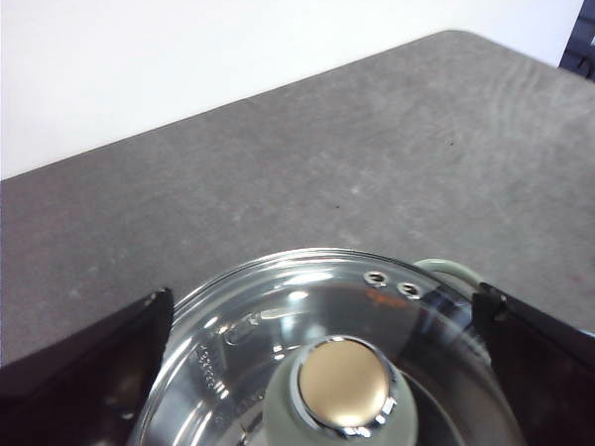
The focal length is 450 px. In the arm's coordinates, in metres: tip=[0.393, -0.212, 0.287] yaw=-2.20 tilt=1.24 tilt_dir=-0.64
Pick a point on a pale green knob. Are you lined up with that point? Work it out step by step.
Pale green knob: pixel (342, 386)
Spot straight below the gripper: (322, 433)
Gap right in the image ≈ 0.009 m
Gap up in the image ≈ 0.019 m
Image right, in the arm's axes = (cos(yaw), sin(yaw)) = (cos(-2.20), sin(-2.20)) = (-0.589, -0.808)
Image up, in the arm's axes = (-sin(yaw), cos(yaw)) = (0.808, -0.589)
Move = gap right × image right + gap up × image up = 0.009 × (-0.589, -0.808) + 0.019 × (0.808, -0.589) = (0.010, -0.018) m
Goal = tip + move = (0.393, -0.212) + (0.010, -0.018) = (0.403, -0.230) m
Distance to move = √(0.010² + (-0.018)²) = 0.021 m
Lined up (within 0.02 m)? 0.021 ≥ 0.02, so no
